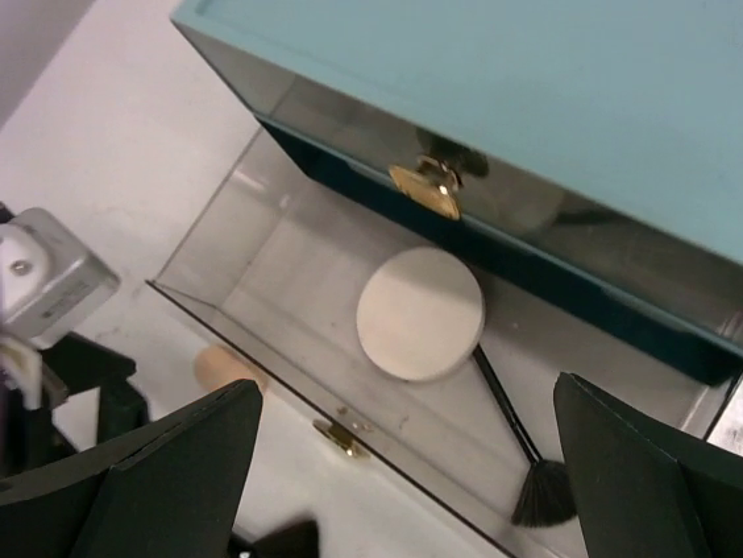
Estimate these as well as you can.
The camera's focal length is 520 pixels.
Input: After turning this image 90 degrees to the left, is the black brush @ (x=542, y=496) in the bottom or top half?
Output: top
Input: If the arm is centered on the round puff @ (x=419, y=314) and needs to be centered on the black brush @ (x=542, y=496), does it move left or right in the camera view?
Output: right
